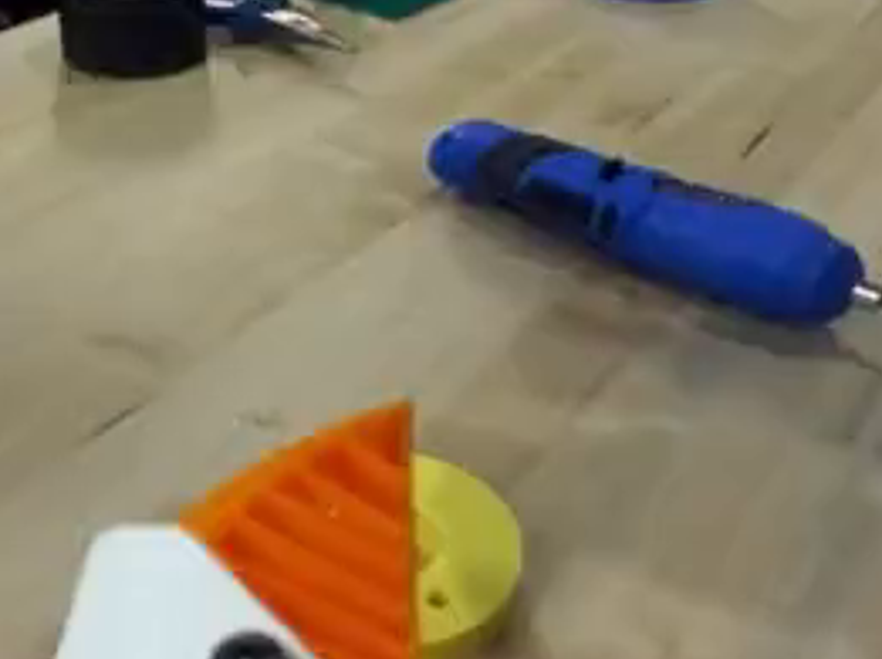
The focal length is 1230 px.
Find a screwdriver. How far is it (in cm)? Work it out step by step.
Location: (704, 238)
Opposite edges: (652, 280), (685, 181)
Size in pixels = sqrt((685 - 652)^2 + (280 - 181)^2) = 104 px
True size: about 4.5 cm
Distance = focal length * true size / size in pixels = 1230 * 4.5 / 104 = 53.2 cm
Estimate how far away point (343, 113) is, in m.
0.687
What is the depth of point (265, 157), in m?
0.639
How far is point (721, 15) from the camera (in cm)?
84.6
